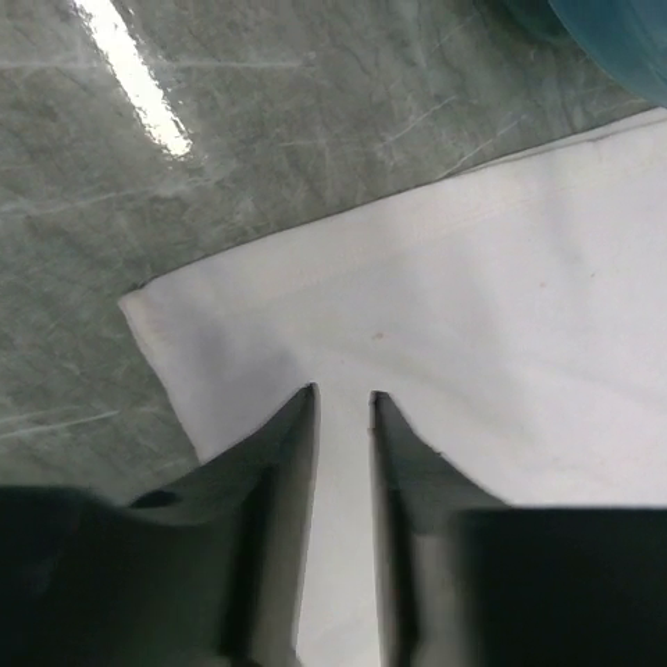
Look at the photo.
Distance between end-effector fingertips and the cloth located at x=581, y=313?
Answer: around 16.7 centimeters
